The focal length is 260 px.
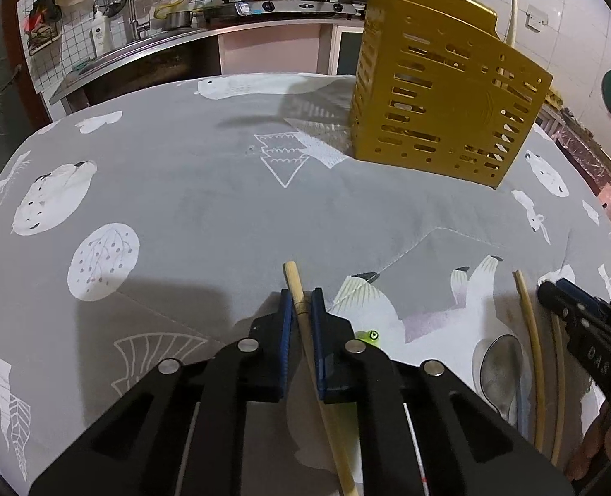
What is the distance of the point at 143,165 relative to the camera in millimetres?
170

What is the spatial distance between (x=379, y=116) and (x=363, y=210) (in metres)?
0.070

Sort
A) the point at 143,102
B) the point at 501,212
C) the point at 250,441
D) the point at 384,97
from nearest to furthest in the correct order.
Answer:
1. the point at 250,441
2. the point at 384,97
3. the point at 501,212
4. the point at 143,102

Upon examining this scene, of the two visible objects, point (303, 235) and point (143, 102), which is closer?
point (303, 235)

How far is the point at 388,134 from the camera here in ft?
0.557

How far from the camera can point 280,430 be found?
9.0 cm

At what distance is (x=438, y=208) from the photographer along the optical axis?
168 mm

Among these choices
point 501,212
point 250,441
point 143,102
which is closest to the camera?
point 250,441

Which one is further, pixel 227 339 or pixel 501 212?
pixel 501 212

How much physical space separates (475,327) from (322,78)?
29.8 centimetres

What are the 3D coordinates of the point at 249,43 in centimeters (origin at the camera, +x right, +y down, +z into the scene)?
(-21.8, -80.0, 74.8)

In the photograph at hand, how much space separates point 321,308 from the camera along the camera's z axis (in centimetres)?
10.3

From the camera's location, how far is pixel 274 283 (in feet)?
0.424

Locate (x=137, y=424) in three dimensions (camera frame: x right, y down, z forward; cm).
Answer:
(-4.4, 4.8, 4.4)

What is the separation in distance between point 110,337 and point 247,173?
137mm

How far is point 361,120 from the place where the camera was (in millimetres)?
168

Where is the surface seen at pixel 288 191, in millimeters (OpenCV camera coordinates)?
(-11, -37, 163)

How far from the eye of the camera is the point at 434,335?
117 mm

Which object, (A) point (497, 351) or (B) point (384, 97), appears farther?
(B) point (384, 97)

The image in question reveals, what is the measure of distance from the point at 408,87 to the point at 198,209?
160 mm

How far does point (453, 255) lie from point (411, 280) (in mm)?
39

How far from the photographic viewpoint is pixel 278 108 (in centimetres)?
22.1

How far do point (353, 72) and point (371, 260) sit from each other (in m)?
1.471
